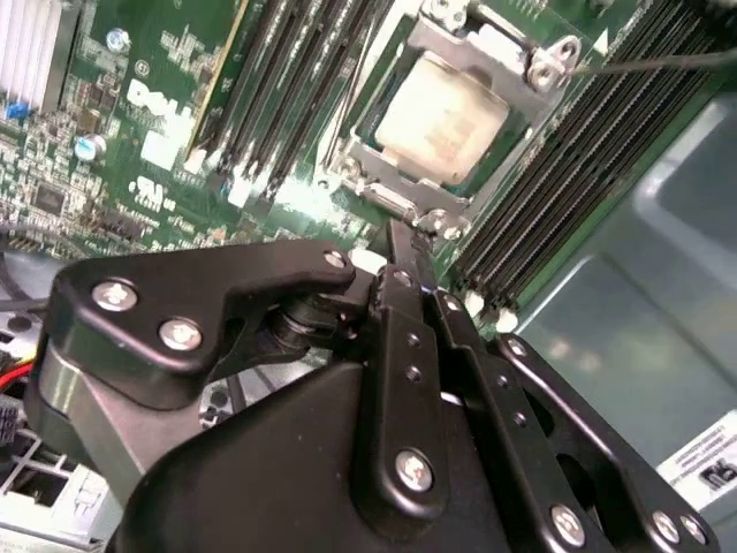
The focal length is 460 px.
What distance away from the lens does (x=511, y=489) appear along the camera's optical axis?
7.1 cm

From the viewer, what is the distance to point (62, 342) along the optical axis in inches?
2.63

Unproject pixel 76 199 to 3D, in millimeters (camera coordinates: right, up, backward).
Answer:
(-129, 33, -201)

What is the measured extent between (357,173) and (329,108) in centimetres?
2.8

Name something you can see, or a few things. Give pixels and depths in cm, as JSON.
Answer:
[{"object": "cpu cover", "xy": [380, 157], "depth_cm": 18.6}]

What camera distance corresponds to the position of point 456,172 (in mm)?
188

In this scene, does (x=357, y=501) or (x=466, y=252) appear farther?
(x=466, y=252)

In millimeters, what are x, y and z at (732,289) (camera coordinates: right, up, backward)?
(117, -5, -144)

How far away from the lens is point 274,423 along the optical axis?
6.8cm

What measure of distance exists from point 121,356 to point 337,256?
6.4 centimetres

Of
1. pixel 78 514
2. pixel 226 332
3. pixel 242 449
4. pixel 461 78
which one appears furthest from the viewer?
pixel 78 514

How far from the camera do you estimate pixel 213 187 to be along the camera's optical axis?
0.596 ft

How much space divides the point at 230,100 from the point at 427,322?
11.9 centimetres

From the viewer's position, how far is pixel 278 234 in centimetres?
21.1

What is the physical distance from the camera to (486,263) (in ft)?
0.70

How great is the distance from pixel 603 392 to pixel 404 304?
105 millimetres

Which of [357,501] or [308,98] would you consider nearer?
[357,501]

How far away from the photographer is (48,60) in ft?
0.54
